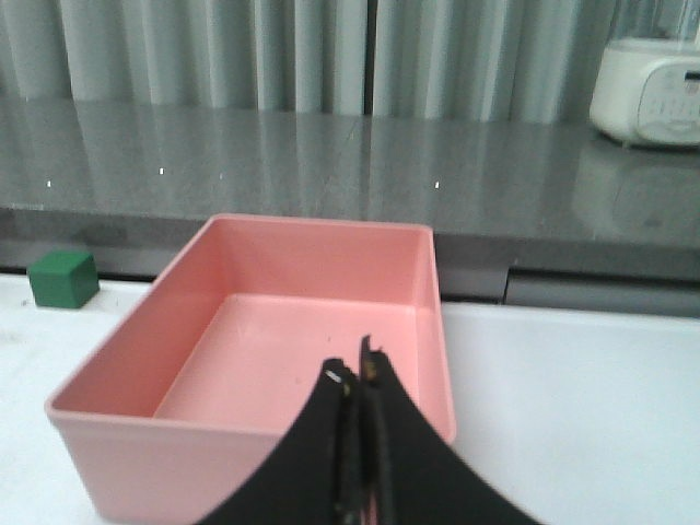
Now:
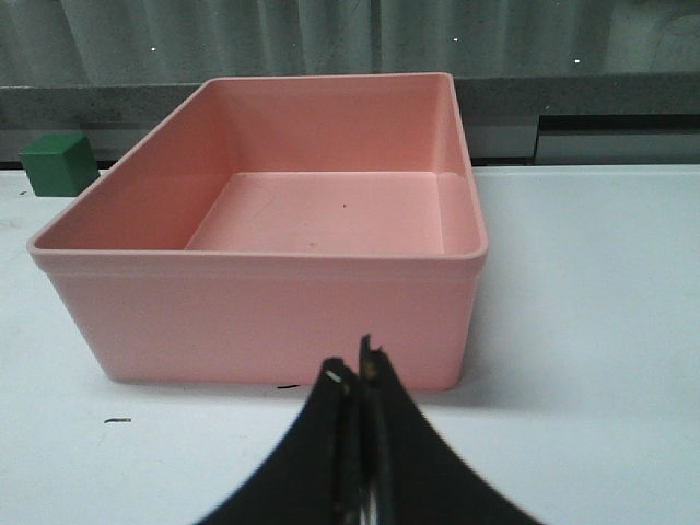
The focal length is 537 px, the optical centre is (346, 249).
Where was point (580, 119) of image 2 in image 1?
[544, 273]
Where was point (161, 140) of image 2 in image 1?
[168, 281]
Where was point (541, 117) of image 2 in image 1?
[511, 268]
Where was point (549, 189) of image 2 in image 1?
[516, 336]
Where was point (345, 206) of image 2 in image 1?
[329, 340]
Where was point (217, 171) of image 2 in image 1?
[212, 298]
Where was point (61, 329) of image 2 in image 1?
[54, 462]
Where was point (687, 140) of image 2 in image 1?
[639, 298]
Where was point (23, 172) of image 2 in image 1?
[26, 280]
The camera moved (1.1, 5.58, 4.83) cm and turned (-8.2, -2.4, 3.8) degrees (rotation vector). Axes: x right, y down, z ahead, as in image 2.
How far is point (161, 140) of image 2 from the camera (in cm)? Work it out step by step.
Match in image 1: (168, 281)
Lens distortion: small
With the camera's turn undone = (168, 281) rotated by (8.2, 2.4, -3.8) degrees = (193, 215)
Parallax in y = 215 − 140 = 75 px
Pixels from centre = 215 − 249 = -34 px
Depth = (focal length × move down − pixels from centre × move ahead) ÷ parallax = (537 × 5.58 − (-34) × 4.83) ÷ 75 = (2996.46 − (-164.22)) ÷ 75 = 3160.68 ÷ 75 = 42.1 cm
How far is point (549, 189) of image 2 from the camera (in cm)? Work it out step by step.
Match in image 1: (516, 336)
Lens distortion: small
With the camera's turn undone = (516, 336) rotated by (8.2, 2.4, -3.8) degrees = (542, 247)
Parallax in y = 247 − 189 = 58 px
Pixels from centre = 247 − 249 = -2 px
Depth = (focal length × move down − pixels from centre × move ahead) ÷ parallax = (537 × 5.58 − (-2) × 4.83) ÷ 58 = (2996.46 − (-9.66)) ÷ 58 = 3006.12 ÷ 58 = 51.8 cm
